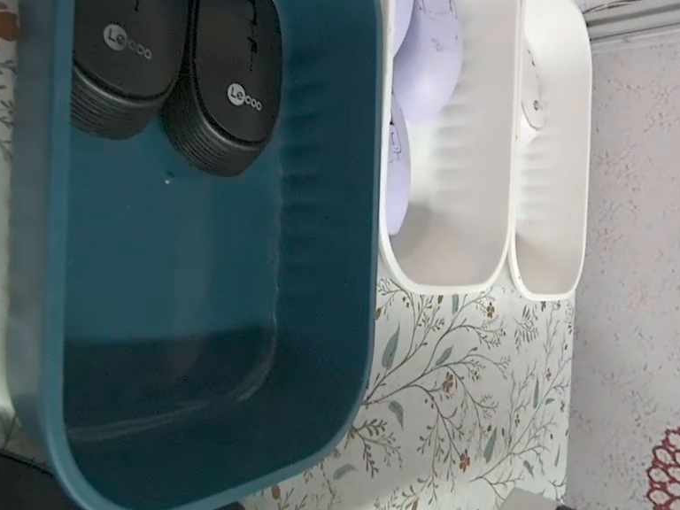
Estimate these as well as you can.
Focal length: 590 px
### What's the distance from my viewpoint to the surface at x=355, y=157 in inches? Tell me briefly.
Maybe 12.0 inches.

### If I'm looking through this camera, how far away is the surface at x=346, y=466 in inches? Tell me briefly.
Roughly 15.6 inches from the viewpoint.

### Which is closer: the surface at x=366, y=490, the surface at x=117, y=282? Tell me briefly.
Looks like the surface at x=117, y=282.

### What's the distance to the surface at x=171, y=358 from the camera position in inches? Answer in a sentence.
It's 11.3 inches away.

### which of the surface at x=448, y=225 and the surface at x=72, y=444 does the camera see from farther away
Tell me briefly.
Probably the surface at x=448, y=225.

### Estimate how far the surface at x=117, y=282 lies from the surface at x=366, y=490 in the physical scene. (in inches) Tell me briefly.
Roughly 9.3 inches.

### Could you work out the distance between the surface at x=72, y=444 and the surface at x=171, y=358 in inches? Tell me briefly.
2.1 inches or so.

